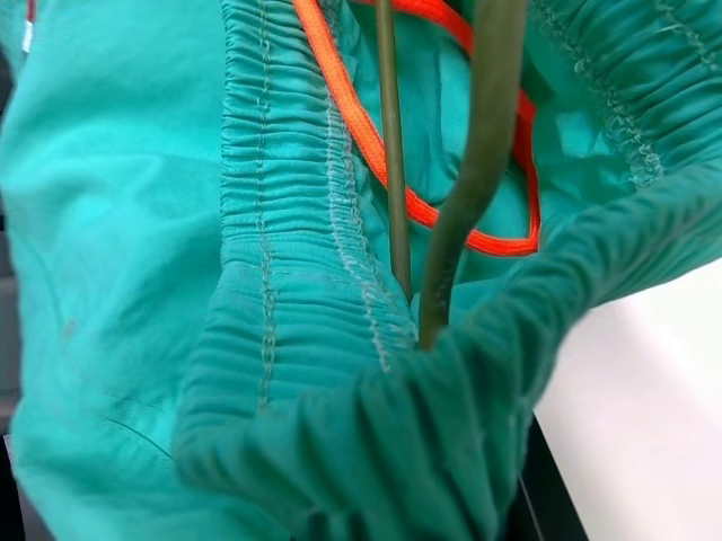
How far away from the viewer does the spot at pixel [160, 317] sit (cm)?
9.0 cm.
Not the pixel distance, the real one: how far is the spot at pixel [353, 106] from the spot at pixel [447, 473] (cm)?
8.0 cm.
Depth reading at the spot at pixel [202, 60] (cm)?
10.5 cm.
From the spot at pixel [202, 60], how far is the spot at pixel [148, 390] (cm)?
7.6 cm.
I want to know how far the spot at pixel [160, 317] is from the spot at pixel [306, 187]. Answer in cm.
4.0 cm.
